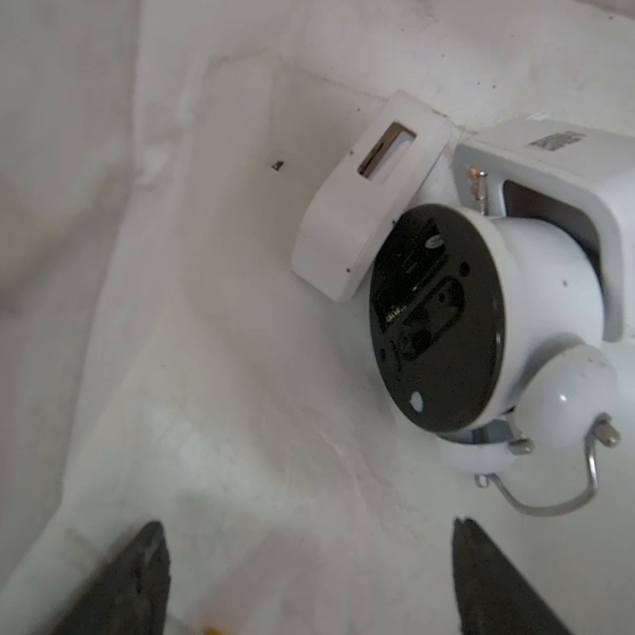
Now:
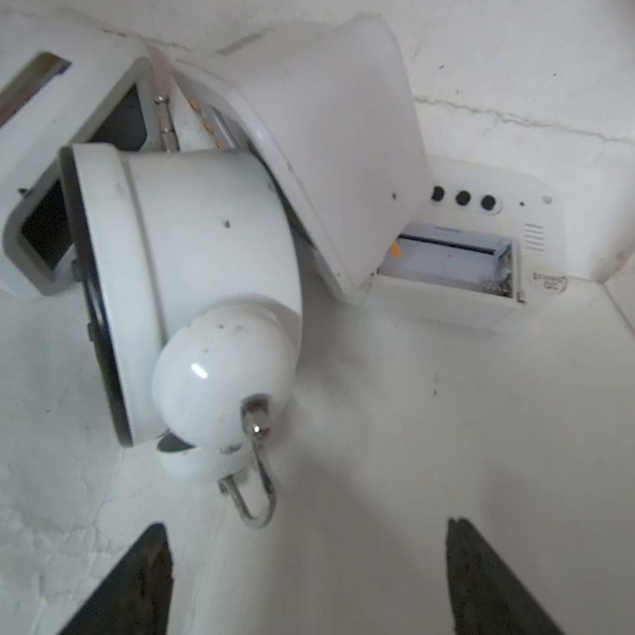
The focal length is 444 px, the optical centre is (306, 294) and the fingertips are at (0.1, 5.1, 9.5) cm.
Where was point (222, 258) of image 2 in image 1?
[563, 309]
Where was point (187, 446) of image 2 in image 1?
[504, 443]
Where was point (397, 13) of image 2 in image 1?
out of view
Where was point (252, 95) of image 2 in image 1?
[615, 192]
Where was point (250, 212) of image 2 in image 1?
[576, 276]
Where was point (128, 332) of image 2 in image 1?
[511, 353]
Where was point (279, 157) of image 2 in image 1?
[627, 241]
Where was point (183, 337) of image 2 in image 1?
[559, 363]
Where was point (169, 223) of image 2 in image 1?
[535, 278]
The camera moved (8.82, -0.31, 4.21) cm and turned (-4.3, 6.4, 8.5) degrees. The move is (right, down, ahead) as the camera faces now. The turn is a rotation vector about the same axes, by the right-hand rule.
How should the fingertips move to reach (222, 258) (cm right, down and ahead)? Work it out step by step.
Match in image 1: (563, 309)
Lens distortion: small
With the camera's turn undone = (563, 309) rotated by (4.3, -6.4, -8.5) degrees = (498, 243)
Disparity in x = 498 - 222 = 276 px
Pixels from centre = 498 - 306 = 192 px
Depth = (focal length * move right - pixels from centre * move ahead) / disparity = (444 * 8.82 - 192 * 4.21) / 276 = (3916.08 - 808.32) / 276 = 3107.76 / 276 = 11.3 cm
Right of the camera = (x - centre x) * depth / focal length = (222 - 306) * 11.3 / 444 = -2.1 cm
Down from the camera = (y - centre y) * depth / focal length = (258 - 294) * 11.3 / 444 = -0.9 cm
From the fingertips = (right, down, depth) - fingertips = (-2.1, -0.9, 11.3) - (0.1, 5.1, 9.5) = (-2.2, -6.0, 1.8) cm
Would closing now pinch that exact spot? no
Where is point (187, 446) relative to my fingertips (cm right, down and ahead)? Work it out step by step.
Match in image 1: (504, 443)
Lens distortion: small
With the camera's turn undone = (504, 443) rotated by (4.3, -6.4, -8.5) degrees = (460, 376)
Disparity in x = 460 - 187 = 273 px
Pixels from centre = 460 - 306 = 154 px
Depth = (focal length * move right - pixels from centre * move ahead) / disparity = (444 * 8.82 - 154 * 4.21) / 273 = (3916.08 - 648.34) / 273 = 3267.74 / 273 = 12.0 cm
Right of the camera ≈ -3.2 cm
Down from the camera ≈ 3.8 cm
From the fingertips = (right, down, depth) - fingertips = (-3.2, 3.8, 12.0) - (0.1, 5.1, 9.5) = (-3.3, -1.3, 2.5) cm
Would closing now pinch that exact spot? no
